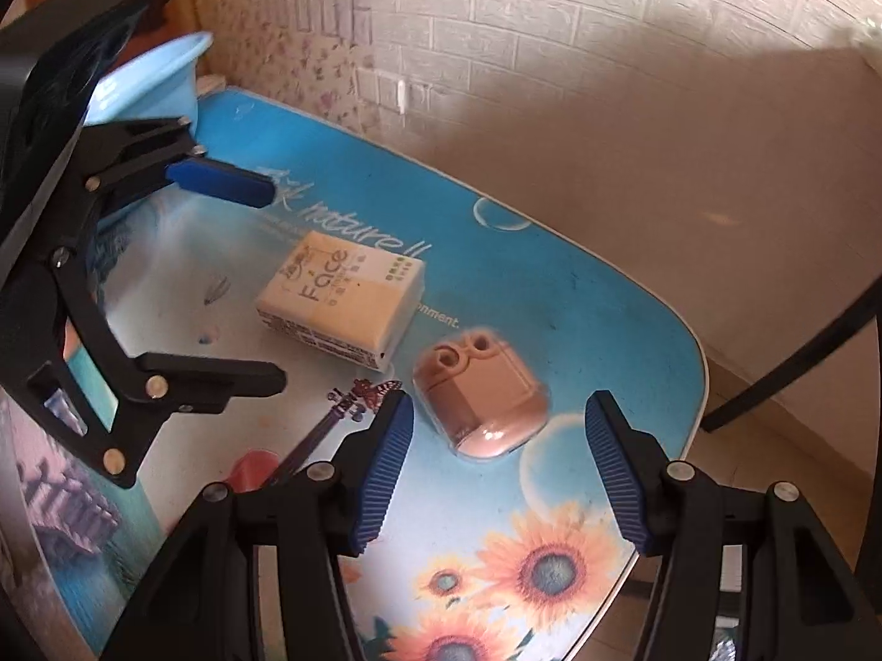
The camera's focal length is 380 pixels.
Question: checking depth order, the small cream box or the pink case nearer the camera?
Answer: the pink case

Question: How wide does the pink case measure?
Answer: about 3.6 cm

